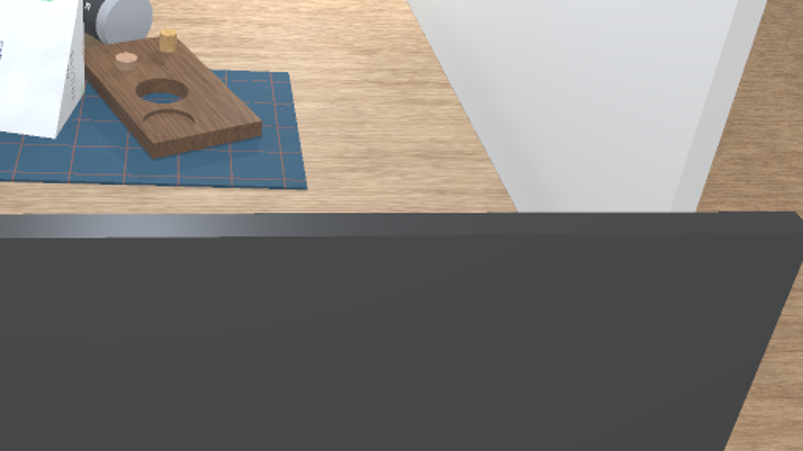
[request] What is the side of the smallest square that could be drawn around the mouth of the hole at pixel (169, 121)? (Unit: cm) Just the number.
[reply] 4.9
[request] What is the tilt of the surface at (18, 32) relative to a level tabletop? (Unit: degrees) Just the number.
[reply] 52
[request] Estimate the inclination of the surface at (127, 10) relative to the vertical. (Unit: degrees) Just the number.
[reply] 0
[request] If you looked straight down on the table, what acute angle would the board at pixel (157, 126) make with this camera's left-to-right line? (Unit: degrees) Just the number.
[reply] 55
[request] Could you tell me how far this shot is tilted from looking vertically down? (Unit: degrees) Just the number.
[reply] 56
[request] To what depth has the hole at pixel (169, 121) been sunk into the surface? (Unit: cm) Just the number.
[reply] 0.4
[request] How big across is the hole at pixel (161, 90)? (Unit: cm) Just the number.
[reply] 5.3
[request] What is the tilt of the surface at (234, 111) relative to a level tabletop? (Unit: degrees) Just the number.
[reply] 0
